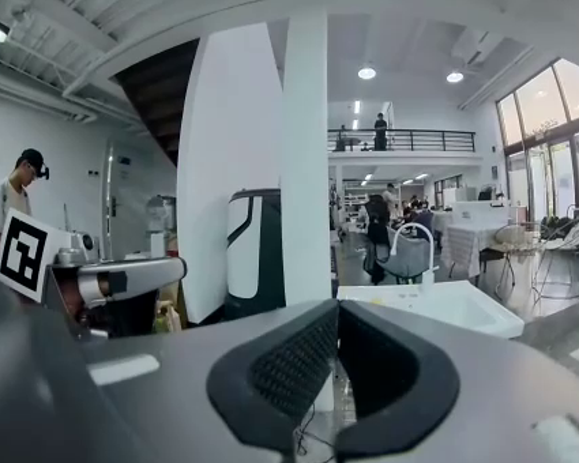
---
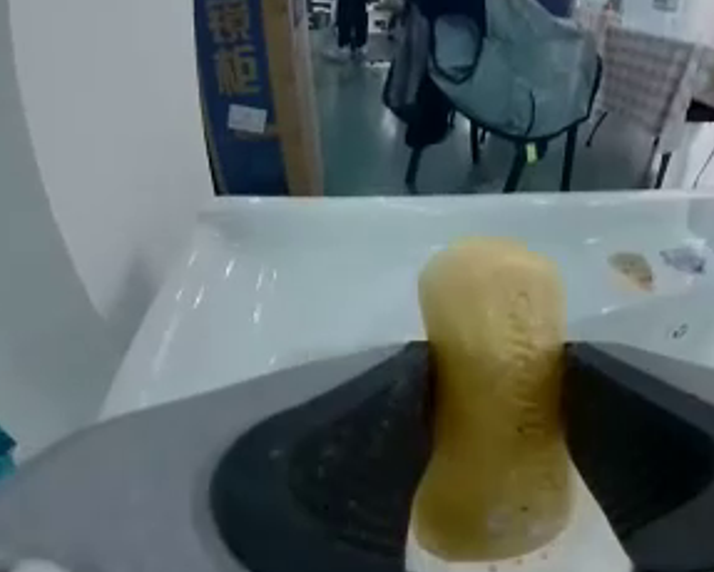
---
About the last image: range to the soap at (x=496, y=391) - 0.3 feet.
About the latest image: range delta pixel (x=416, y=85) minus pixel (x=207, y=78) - 0.9 feet.
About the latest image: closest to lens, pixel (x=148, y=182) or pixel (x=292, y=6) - Pixel (x=148, y=182).
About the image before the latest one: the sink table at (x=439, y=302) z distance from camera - 2.6 feet.
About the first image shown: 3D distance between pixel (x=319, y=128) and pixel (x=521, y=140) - 23.4 feet.
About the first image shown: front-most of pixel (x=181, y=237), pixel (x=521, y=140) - Pixel (x=181, y=237).
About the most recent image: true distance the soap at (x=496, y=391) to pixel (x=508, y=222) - 0.7 feet.
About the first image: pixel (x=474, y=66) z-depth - 10.8 feet.
